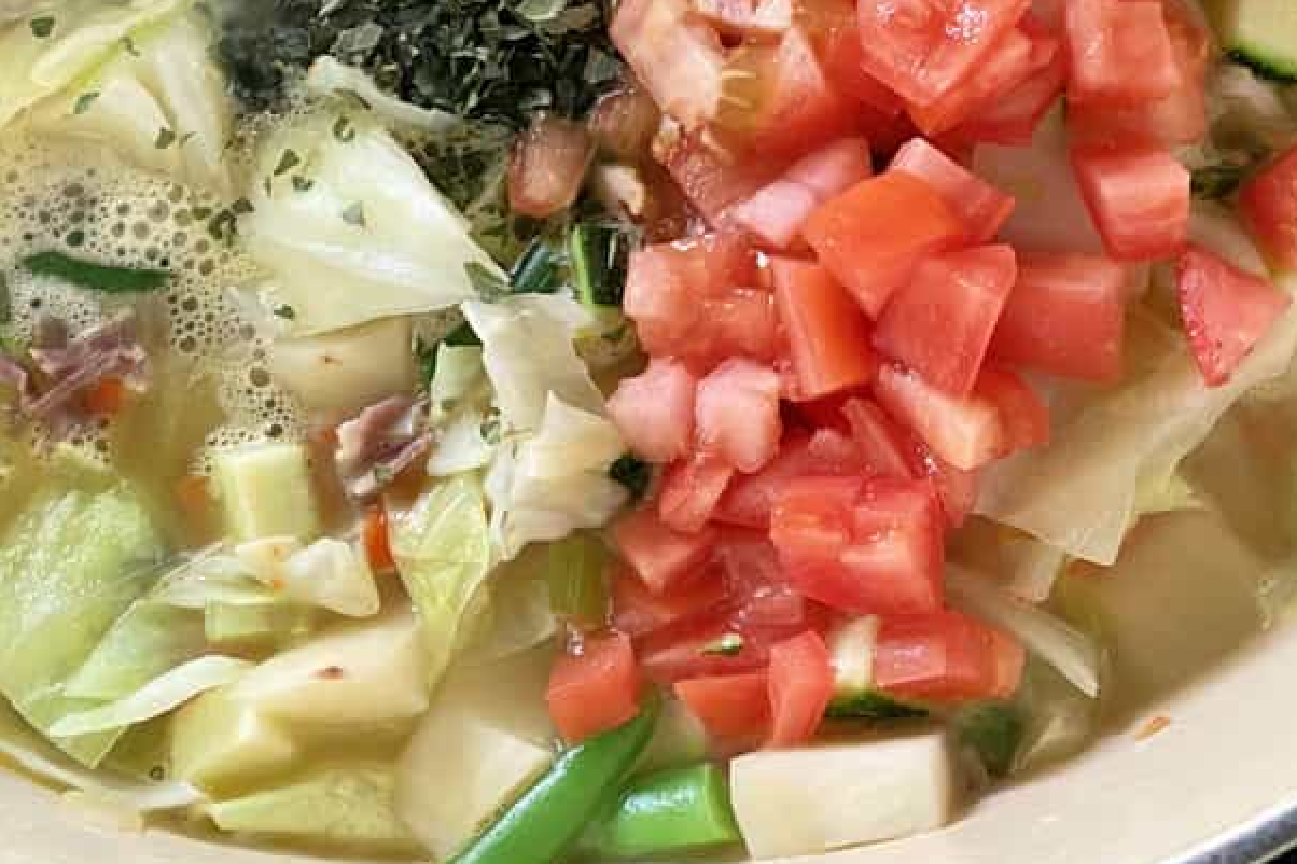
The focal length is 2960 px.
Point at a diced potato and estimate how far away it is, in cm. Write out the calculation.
Location: (843, 793)
Opposite edges: (731, 809), (953, 776)
Size in the image = √((953 − 731)² + (809 − 776)²) = 224 px
Actual size ≈ 2.9 cm
Distance from the camera = focal length × actual size ÷ size in the image = 2960 × 2.9 ÷ 224 = 38.3 cm
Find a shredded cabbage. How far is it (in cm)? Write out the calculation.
Location: (352, 227)
Opposite edges: (257, 158), (455, 302)
Size in the image = √((455 − 257)² + (302 − 158)²) = 245 px
Actual size ≈ 3.5 cm
Distance from the camera = focal length × actual size ÷ size in the image = 2960 × 3.5 ÷ 245 = 42.3 cm
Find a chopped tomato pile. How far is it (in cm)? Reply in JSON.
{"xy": [895, 44], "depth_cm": 39.8}
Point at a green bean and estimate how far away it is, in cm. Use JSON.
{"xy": [554, 804], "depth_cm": 39.1}
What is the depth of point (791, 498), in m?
0.391
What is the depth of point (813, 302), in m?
0.392
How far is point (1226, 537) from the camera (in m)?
0.409
